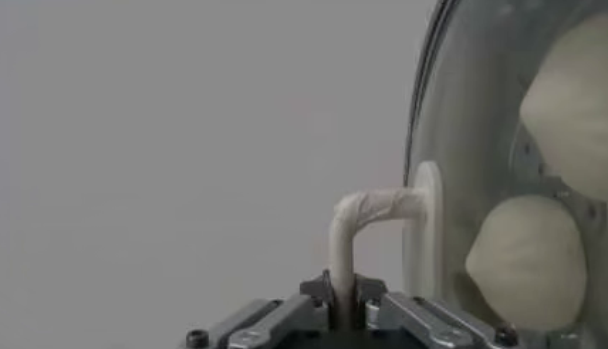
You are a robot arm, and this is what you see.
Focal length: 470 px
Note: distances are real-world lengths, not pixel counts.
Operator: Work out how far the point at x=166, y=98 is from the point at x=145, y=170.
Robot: 3.1 in
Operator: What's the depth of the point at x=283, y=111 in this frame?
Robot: 19.6 in
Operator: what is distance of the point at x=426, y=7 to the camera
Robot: 19.5 in
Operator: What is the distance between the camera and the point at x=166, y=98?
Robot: 19.5 in
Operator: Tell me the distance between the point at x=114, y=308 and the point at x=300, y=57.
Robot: 13.0 in
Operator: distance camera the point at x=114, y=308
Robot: 19.6 in
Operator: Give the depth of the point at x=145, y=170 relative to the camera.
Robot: 19.5 in
